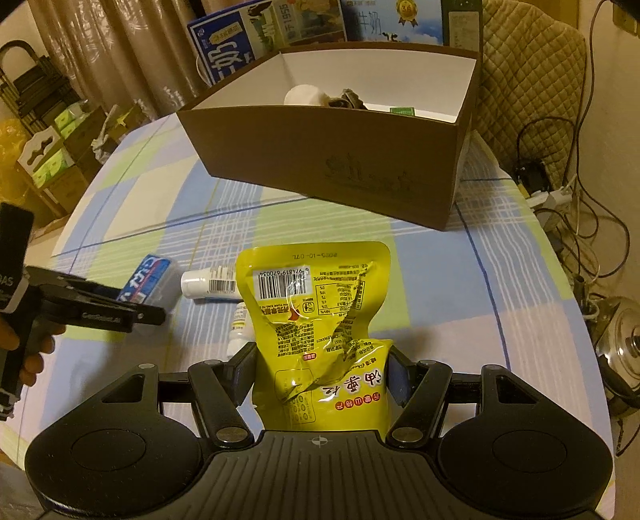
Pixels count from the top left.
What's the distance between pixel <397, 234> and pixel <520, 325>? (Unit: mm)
145 mm.

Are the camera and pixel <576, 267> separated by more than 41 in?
No.

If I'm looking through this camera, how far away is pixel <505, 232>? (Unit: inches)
10.2 in.

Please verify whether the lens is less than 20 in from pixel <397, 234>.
Yes.

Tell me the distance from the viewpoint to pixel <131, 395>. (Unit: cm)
7.0 cm.

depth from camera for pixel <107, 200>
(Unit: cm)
47.5 cm.

